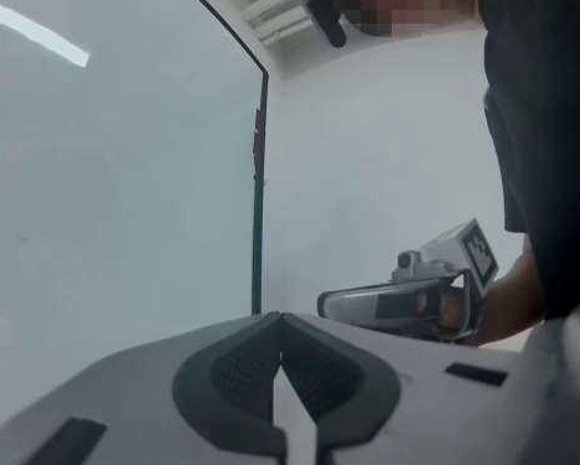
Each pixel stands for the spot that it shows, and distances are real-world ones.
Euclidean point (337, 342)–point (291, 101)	145.7 cm
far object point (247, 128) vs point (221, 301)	Point (247, 128)
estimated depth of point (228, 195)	26.0 cm
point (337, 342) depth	7.3 cm
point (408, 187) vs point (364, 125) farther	Point (364, 125)
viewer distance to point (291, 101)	115.1 cm
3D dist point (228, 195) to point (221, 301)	14.8 cm
